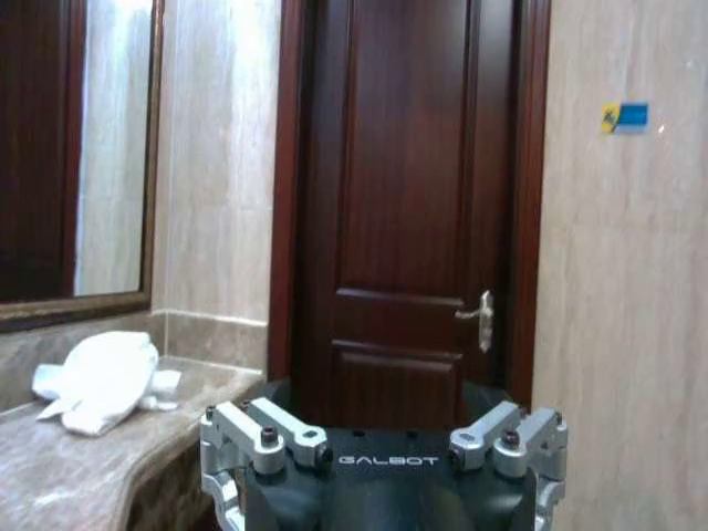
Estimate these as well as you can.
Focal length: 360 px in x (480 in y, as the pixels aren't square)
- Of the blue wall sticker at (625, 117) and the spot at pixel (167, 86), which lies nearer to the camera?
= blue wall sticker at (625, 117)
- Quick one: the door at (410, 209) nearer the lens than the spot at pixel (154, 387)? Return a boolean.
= false
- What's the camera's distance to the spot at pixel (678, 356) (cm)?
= 97.6
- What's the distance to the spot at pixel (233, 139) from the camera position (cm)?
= 119.1
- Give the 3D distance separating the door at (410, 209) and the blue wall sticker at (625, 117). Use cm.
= 62.9
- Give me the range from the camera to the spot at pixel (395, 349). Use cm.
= 119.6
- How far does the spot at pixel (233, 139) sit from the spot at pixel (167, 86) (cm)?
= 28.1
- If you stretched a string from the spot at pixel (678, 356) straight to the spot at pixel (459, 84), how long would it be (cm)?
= 84.8
